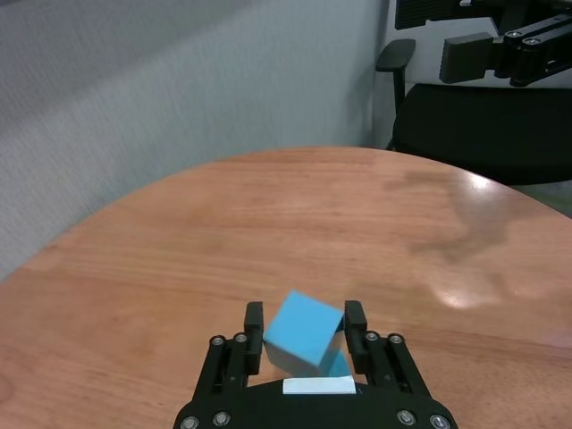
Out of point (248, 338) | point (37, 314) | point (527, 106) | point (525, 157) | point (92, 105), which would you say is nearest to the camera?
point (248, 338)

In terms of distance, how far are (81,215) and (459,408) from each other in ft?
1.393

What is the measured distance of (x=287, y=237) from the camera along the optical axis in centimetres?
34.0

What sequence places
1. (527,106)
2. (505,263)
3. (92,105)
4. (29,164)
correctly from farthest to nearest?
(527,106) > (92,105) > (29,164) > (505,263)

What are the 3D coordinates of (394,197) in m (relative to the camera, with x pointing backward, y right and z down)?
(-0.357, 0.115, -0.022)

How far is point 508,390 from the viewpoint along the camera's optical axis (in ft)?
0.709

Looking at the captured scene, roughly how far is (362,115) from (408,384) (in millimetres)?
1235

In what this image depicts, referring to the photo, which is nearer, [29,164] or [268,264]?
[268,264]

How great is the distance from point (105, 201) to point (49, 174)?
76 mm

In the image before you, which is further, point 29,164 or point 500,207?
point 29,164

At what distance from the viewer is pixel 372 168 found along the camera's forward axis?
39.6 centimetres

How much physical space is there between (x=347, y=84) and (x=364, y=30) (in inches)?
7.00

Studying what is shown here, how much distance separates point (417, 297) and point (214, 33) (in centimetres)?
48.0

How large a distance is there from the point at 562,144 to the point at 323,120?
0.607 metres

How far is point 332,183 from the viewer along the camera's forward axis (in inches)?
15.29

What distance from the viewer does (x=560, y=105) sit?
0.996 m

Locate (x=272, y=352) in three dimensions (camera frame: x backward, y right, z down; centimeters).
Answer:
(-16.1, -0.5, 6.2)

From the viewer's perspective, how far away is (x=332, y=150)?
0.433 metres

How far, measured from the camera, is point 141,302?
31.0 centimetres

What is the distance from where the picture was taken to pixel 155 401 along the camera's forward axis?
24.5 cm

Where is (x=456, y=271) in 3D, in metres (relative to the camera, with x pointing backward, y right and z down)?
(-0.283, 0.141, 0.043)

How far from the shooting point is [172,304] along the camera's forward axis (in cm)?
30.4

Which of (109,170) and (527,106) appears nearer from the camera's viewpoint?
(109,170)
